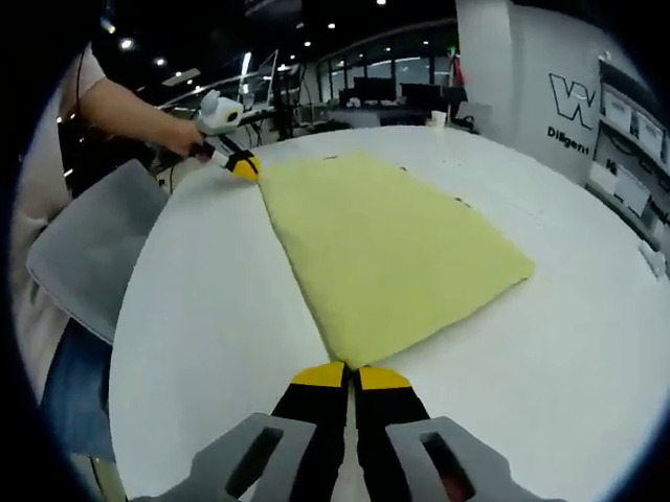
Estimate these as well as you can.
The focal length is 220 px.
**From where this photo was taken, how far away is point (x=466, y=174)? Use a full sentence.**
The estimated depth of point (x=466, y=174) from the camera is 35 cm.

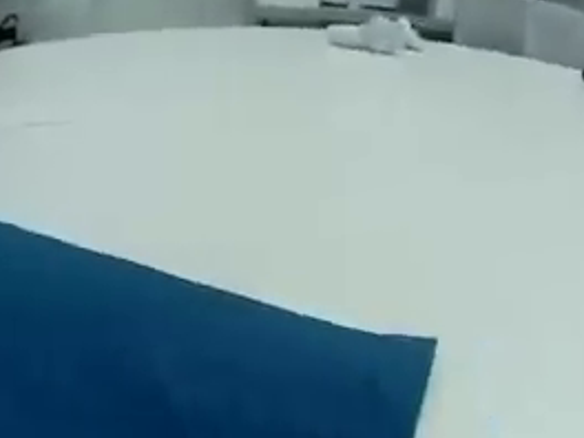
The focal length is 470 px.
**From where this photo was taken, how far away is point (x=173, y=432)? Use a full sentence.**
The estimated depth of point (x=173, y=432) from the camera is 13 cm.

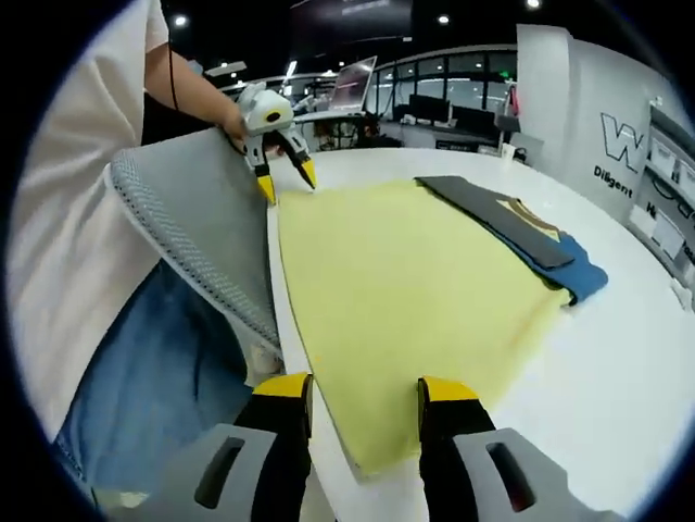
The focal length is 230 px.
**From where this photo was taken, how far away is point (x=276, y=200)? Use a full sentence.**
The estimated depth of point (x=276, y=200) from the camera is 34 cm.

